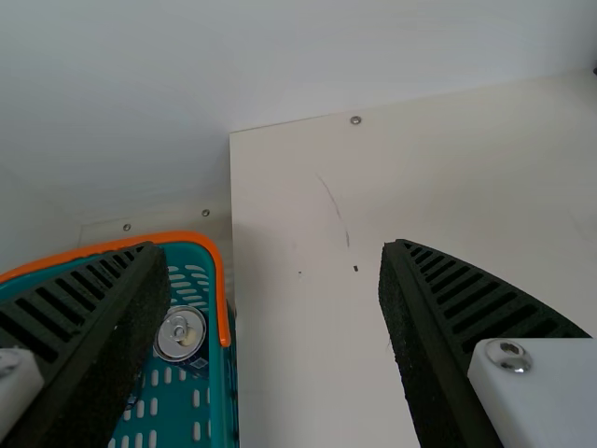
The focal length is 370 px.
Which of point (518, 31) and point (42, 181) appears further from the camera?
point (42, 181)

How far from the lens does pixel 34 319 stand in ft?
0.249

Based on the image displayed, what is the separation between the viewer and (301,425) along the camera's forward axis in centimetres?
31.0

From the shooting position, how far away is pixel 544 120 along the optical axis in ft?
1.429

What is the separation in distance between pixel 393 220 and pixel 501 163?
146 millimetres

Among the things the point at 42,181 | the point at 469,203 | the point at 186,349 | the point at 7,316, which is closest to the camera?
the point at 7,316

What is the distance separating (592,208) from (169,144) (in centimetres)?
50.4

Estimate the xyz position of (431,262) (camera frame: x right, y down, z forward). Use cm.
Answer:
(3.8, 1.3, 10.4)

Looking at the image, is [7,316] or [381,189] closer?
[7,316]

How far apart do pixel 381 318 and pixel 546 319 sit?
279 mm

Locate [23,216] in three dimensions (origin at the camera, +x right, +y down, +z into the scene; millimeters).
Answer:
(-393, -3, 515)

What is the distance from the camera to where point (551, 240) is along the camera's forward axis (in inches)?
14.24

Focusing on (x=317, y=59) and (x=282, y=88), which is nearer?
(x=317, y=59)

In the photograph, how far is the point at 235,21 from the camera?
364mm

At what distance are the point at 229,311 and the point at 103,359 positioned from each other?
29.8 cm

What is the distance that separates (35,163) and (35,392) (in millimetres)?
542

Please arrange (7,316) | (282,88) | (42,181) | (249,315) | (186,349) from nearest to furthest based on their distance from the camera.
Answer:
(7,316) < (186,349) < (249,315) < (282,88) < (42,181)

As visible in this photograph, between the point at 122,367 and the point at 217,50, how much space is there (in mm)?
375

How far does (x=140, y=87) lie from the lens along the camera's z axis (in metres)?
0.414

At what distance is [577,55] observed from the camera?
448 mm

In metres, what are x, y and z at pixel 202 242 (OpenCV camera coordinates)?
(-0.091, 0.023, 0.347)

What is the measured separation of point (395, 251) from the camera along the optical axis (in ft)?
0.369

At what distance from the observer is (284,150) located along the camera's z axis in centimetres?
46.5
